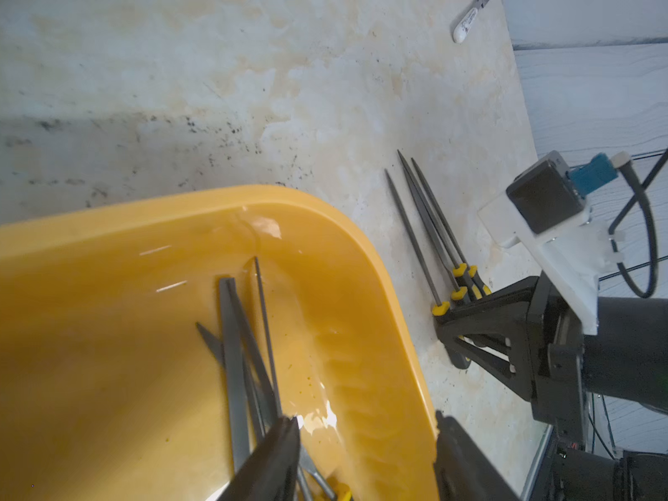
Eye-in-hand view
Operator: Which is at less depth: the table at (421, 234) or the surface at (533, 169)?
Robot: That's the surface at (533, 169).
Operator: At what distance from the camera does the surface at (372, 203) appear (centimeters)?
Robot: 21 centimeters from the camera.
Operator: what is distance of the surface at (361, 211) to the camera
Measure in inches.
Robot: Roughly 8 inches.
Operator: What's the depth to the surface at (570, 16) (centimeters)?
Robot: I'd say 42 centimeters.
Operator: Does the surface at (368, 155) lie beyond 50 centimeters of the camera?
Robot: No
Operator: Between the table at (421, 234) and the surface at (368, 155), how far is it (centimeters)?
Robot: Straight line: 8 centimeters.
